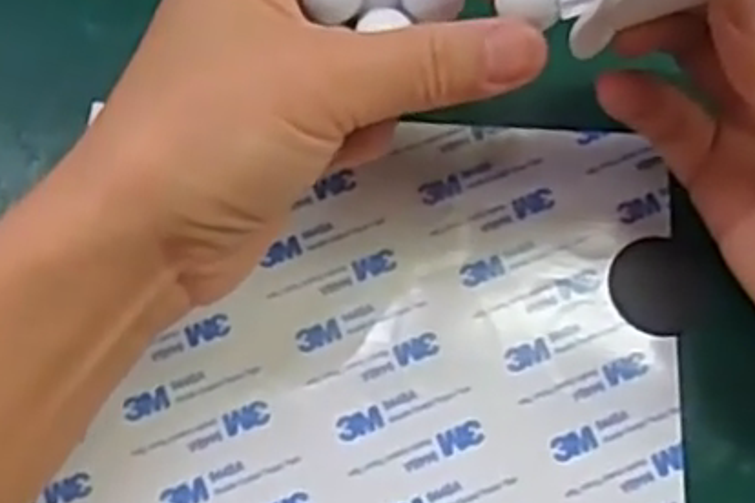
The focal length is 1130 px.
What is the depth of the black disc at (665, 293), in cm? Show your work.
Opposite edges: (609, 288), (709, 288)
True size ≈ 2.9 cm
Size in the image = 709 − 609 = 100 px
Distance = focal length × true size / size in the image = 1130 × 2.9 / 100 = 32.8 cm
